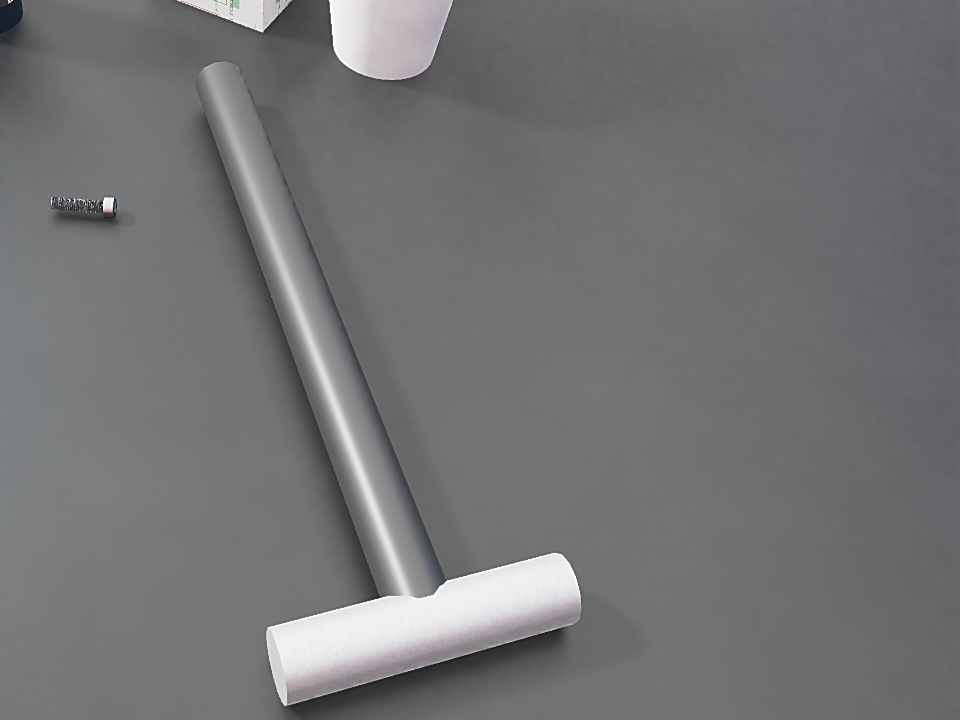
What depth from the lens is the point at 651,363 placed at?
55.1 centimetres

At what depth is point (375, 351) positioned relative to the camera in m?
0.529

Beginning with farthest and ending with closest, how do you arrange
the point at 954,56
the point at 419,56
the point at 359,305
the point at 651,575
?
the point at 954,56 → the point at 419,56 → the point at 359,305 → the point at 651,575

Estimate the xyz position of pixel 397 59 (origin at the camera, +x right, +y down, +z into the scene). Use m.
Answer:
(-0.044, -0.159, 0.640)

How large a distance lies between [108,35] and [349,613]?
370 millimetres

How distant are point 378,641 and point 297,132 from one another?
0.969 feet

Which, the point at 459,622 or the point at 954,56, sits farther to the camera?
the point at 954,56

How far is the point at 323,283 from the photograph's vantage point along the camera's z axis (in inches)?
20.46

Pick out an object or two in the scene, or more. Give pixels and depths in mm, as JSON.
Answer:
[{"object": "bolt", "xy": [86, 205], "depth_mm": 548}]

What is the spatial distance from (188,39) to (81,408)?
249mm

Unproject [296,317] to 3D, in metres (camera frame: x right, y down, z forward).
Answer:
(-0.076, -0.018, 0.504)

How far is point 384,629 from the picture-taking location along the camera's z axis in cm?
41.6

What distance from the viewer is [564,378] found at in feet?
1.762

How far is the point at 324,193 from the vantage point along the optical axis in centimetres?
58.8

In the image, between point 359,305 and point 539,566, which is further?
point 359,305

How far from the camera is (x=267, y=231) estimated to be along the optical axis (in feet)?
1.747

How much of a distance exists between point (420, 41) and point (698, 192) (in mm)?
166

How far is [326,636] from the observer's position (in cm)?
41.1
